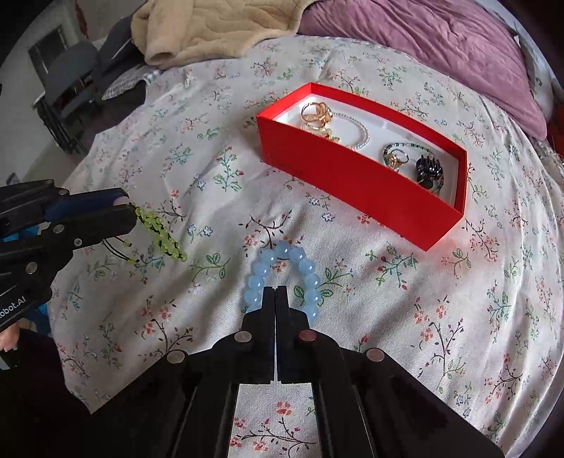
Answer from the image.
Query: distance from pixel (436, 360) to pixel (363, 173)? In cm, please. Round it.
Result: About 15 cm apart.
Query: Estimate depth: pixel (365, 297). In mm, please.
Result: I'd estimate 144 mm.
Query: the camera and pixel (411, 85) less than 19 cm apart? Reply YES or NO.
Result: NO.
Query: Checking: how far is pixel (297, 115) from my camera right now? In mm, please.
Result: It's 192 mm away.
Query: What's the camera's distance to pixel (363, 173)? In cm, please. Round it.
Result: Its depth is about 14 cm.
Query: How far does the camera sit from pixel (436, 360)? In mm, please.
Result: About 109 mm.
